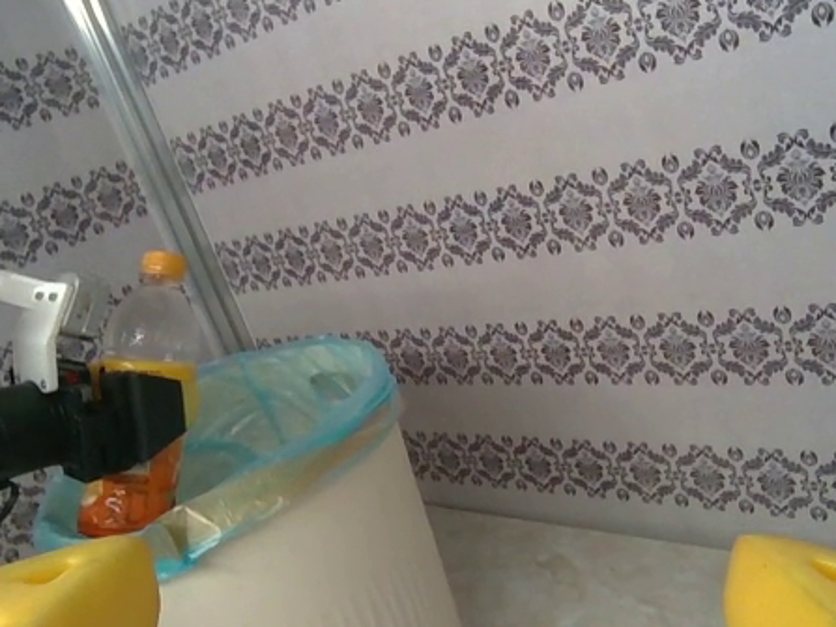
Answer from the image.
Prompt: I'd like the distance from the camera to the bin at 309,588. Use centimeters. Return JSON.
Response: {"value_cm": 46.5}

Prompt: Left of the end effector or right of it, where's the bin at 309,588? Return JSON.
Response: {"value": "left"}

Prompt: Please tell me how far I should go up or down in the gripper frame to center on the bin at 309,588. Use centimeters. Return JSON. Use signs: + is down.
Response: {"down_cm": 29.8}

